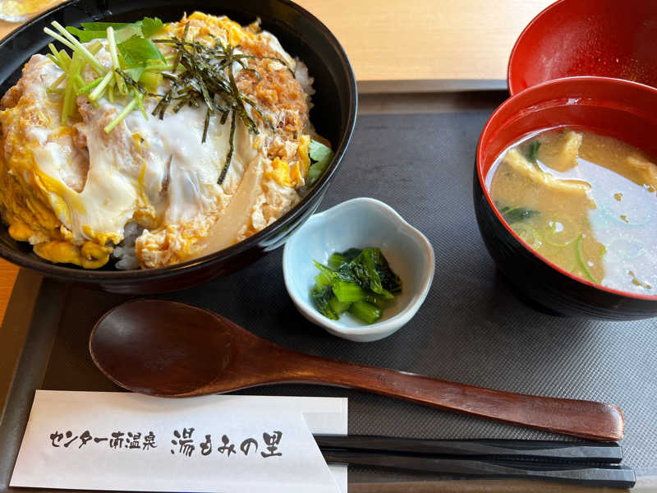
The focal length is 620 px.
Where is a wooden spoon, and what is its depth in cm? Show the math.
Location: (253, 361)
Edges: (93, 337), (622, 423)
Size in the image = sqrt((622 - 93)^2 + (423 - 337)^2) = 536 px
Physical size: about 19.8 cm
Distance = focal length * physical size / size in the image = 620 * 19.8 / 536 = 22.9 cm
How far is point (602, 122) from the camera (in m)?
0.254
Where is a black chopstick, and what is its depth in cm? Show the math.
Location: (480, 447)
Edges: (317, 442), (620, 454)
Size in the image = sqrt((620 - 317)^2 + (454 - 442)^2) = 303 px
Physical size: about 10.6 cm
Distance = focal length * physical size / size in the image = 620 * 10.6 / 303 = 21.7 cm
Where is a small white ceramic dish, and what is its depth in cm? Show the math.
Location: (360, 235)
Edges: (284, 250), (432, 274)
Size in the image = sqrt((432 - 284)^2 + (274 - 250)^2) = 150 px
Physical size: about 6.1 cm
Distance = focal length * physical size / size in the image = 620 * 6.1 / 150 = 25.2 cm
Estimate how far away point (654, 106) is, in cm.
24.0
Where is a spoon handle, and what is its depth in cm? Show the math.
Location: (474, 399)
Edges: (291, 372), (624, 426)
Size in the image = sqrt((624 - 291)^2 + (426 - 372)^2) = 337 px
Physical size: about 12.2 cm
Distance = focal length * physical size / size in the image = 620 * 12.2 / 337 = 22.4 cm
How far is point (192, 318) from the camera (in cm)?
23.6
